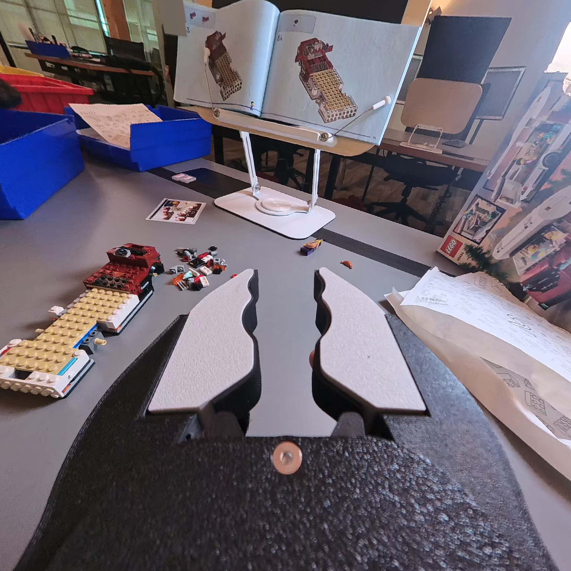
Operator: Depth reading at the spot at pixel (503, 25)?
Robot: 972 mm
Operator: Depth reading at the spot at pixel (476, 310)?
Robot: 272 mm
Operator: Depth reading at the spot at pixel (70, 175)?
Robot: 506 mm
